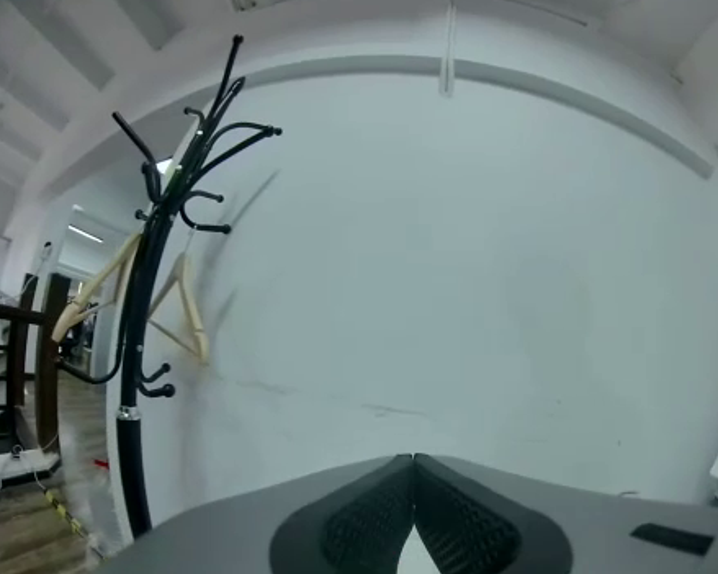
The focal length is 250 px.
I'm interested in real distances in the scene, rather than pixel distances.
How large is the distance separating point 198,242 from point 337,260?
0.450 m

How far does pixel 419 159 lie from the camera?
629mm

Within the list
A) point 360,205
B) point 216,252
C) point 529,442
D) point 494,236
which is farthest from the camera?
point 216,252

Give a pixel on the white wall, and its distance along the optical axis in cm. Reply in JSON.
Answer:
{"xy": [504, 270], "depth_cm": 49.4}

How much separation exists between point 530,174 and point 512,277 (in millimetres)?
323

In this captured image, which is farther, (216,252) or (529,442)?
(216,252)

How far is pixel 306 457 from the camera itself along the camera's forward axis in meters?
0.463

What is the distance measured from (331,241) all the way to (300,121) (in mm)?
487

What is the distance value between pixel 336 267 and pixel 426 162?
0.365 m

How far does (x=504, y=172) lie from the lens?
571mm

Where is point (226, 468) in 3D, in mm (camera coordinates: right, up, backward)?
(-350, -426, -494)

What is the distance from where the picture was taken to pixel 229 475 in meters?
0.487

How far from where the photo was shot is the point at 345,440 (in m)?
0.457

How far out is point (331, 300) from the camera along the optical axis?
556 mm

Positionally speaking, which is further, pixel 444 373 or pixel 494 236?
pixel 494 236

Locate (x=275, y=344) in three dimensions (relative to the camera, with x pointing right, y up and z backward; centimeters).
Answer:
(-19.3, -12.5, -55.5)

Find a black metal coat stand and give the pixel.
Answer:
(134, 319)

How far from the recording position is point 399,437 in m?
0.435

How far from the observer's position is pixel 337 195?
640mm
